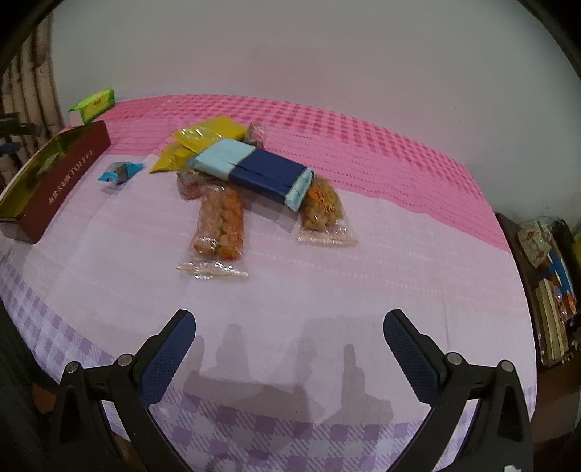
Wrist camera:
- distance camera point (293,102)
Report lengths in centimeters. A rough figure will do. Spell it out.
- Forty-three centimetres
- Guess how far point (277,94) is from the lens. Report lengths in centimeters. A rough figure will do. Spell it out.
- Forty-two centimetres
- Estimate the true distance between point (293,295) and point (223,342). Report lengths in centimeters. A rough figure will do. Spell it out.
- Six centimetres
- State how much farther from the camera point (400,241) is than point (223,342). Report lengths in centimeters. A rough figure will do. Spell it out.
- Eight centimetres
